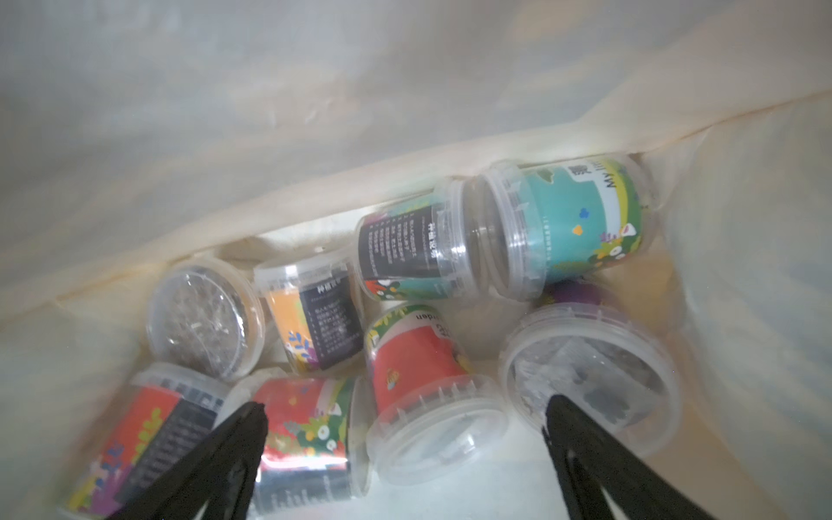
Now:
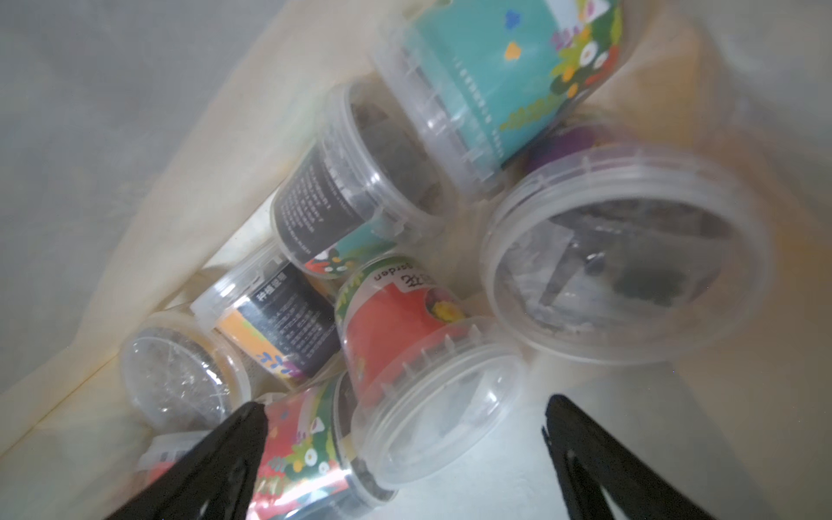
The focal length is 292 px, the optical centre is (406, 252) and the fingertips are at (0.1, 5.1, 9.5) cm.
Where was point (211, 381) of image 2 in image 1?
[237, 337]
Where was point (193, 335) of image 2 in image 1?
[240, 291]
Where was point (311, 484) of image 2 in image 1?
[315, 459]
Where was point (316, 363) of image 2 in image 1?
[331, 360]
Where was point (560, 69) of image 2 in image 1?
[598, 251]
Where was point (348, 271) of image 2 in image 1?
[391, 300]
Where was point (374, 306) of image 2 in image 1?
[412, 337]
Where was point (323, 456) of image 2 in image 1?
[334, 435]
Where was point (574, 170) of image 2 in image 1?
[591, 314]
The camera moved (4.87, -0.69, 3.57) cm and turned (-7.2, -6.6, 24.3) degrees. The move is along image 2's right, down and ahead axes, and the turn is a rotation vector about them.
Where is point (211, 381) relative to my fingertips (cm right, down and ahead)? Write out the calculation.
In image 1: (237, 337)
Lens distortion: small
With the camera's turn undone = (237, 337) rotated by (7.2, 6.6, -24.3) degrees = (321, 346)
Parallax in x = 321 - 211 = 110 px
Pixels from centre = 321 - 406 = -85 px
Depth = (focal length * move right - pixels from centre * move ahead) / parallax = (292 * 4.87 - (-85) * 3.57) / 110 = (1422.04 - (-303.45)) / 110 = 1725.49 / 110 = 15.7 cm
Right of the camera ≈ -10.6 cm
Down from the camera ≈ 6.5 cm
From the fingertips = (right, down, depth) - fingertips = (-10.6, 6.5, 15.7) - (0.1, 5.1, 9.5) = (-10.7, 1.4, 6.2) cm
Is that point where the fingertips would close? no
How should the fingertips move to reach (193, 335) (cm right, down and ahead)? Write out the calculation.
In image 1: (240, 291)
Lens distortion: small
With the camera's turn undone = (240, 291) rotated by (7.2, 6.6, -24.3) degrees = (305, 307)
Parallax in x = 305 - 193 = 112 px
Pixels from centre = 305 - 406 = -101 px
Depth = (focal length * move right - pixels from centre * move ahead) / parallax = (292 * 4.87 - (-101) * 3.57) / 112 = (1422.04 - (-360.57)) / 112 = 1782.61 / 112 = 15.9 cm
Right of the camera ≈ -11.7 cm
Down from the camera ≈ 4.2 cm
From the fingertips = (right, down, depth) - fingertips = (-11.7, 4.2, 15.9) - (0.1, 5.1, 9.5) = (-11.8, -0.9, 6.4) cm
Is that point where the fingertips would close? no
